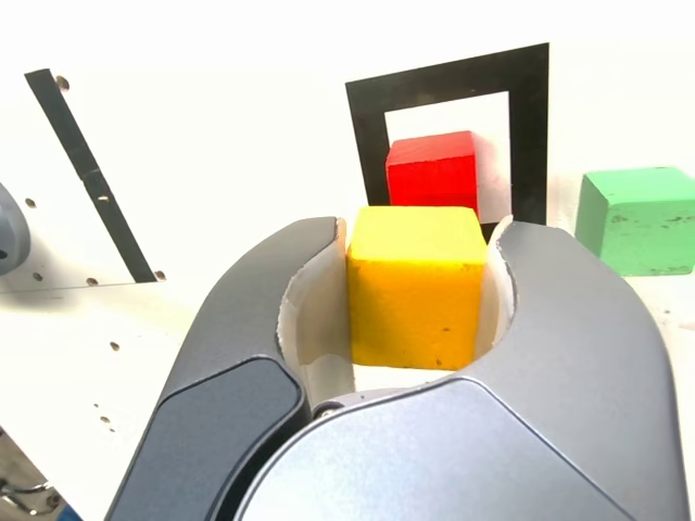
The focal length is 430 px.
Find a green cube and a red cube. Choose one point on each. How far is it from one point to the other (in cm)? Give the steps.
Green cube: pixel (635, 216), depth ≈ 18.6 cm
Red cube: pixel (430, 170), depth ≈ 19.4 cm
Offset in the image plane ≈ 9.2 cm
Depth offset = 19.4 - 18.6 = 0.8 cm
Total distance = √(offset in the image plane² + depth offset²) = √(9.2² + 0.8²) = 9.2 cm
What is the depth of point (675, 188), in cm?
18.8
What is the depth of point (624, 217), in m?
0.187
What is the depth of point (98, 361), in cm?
38.2
